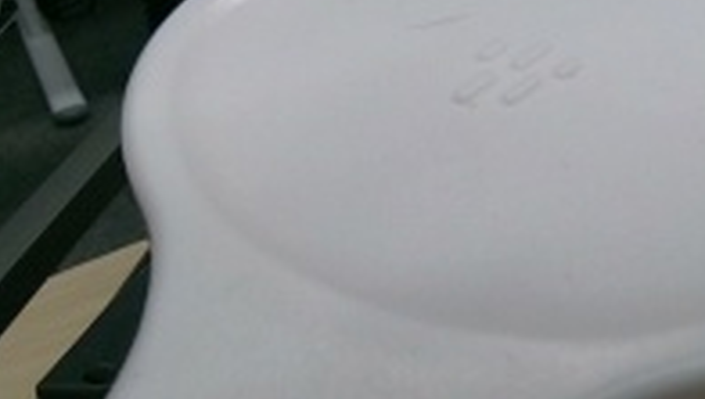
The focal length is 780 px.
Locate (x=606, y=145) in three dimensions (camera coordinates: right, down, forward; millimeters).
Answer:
(23, -5, 68)

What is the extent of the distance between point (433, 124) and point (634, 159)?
18 mm

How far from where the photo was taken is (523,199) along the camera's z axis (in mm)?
65

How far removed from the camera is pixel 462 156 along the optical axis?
0.224 feet

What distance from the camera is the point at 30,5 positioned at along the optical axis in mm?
2217

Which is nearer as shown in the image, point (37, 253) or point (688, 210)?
point (688, 210)

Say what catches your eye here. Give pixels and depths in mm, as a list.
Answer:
- white lid [526, 113]: 72 mm

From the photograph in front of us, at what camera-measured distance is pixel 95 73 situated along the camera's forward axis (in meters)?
2.147

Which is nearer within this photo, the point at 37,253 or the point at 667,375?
the point at 667,375

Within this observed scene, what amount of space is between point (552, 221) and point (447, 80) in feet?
0.062

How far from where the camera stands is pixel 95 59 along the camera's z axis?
2.205 meters

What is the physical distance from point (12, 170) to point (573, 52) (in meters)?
1.938

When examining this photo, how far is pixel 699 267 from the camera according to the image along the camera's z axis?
5.9 cm

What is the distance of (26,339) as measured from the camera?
41.2 centimetres

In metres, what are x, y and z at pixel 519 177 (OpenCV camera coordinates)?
(0.014, -0.002, 0.066)

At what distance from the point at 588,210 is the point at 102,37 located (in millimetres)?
2395

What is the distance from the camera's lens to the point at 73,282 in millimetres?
442
